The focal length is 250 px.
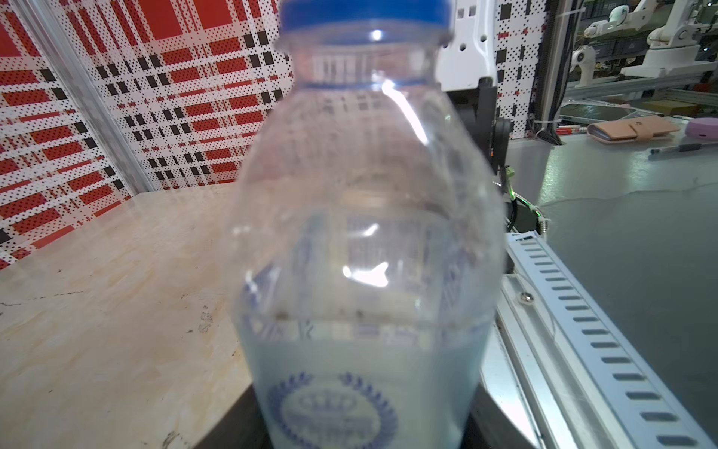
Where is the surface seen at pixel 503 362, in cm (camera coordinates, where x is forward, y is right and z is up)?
(18.8, 10.5, -9.8)

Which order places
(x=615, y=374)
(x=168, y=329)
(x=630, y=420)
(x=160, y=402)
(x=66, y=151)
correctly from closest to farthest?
(x=630, y=420) → (x=615, y=374) → (x=160, y=402) → (x=168, y=329) → (x=66, y=151)

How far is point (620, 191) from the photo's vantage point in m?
0.351

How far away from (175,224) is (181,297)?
24.0 centimetres

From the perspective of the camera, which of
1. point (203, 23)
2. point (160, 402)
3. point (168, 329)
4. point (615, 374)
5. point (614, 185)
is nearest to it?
point (615, 374)

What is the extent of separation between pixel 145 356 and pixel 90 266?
0.283 meters

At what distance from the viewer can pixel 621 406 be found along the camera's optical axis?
6.09 inches

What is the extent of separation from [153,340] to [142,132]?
61.4 centimetres

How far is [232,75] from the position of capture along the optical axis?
1.816 ft

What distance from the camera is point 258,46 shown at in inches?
20.56

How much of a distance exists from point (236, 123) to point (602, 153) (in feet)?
2.510

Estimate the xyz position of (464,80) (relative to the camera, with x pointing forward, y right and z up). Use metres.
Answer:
(0.228, 0.091, 0.120)

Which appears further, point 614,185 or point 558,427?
point 614,185

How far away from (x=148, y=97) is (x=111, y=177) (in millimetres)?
218

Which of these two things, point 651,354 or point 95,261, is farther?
point 95,261

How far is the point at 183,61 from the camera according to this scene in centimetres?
54.9

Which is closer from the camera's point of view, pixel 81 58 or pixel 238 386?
pixel 238 386

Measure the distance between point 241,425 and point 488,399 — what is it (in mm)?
63

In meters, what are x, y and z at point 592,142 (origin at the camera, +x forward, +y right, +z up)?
(0.512, 0.467, 0.151)

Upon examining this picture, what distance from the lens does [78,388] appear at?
223 mm

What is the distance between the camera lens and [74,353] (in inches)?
10.14

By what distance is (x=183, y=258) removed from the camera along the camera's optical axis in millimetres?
375

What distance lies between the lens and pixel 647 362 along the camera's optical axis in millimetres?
173
